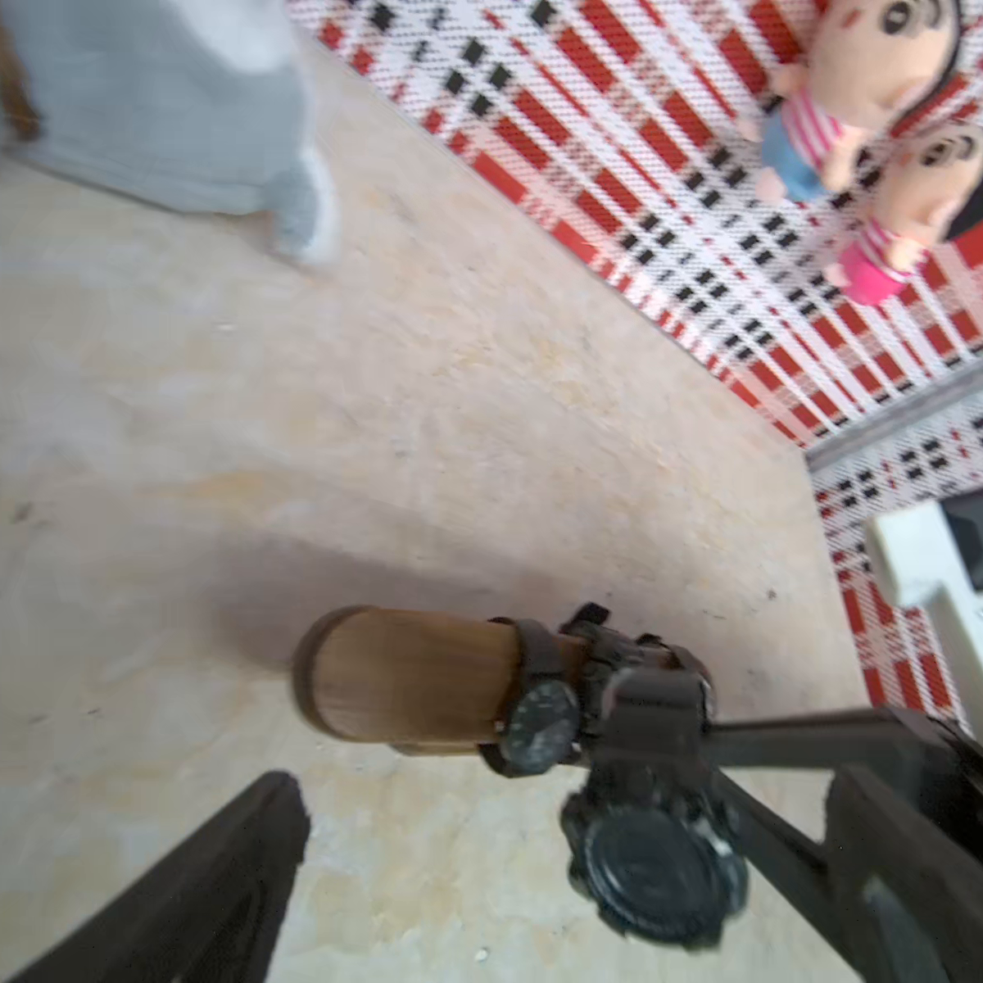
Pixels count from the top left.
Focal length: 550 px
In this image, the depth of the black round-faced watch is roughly 0.251 meters.
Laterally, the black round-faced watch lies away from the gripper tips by 0.010 meters to the left.
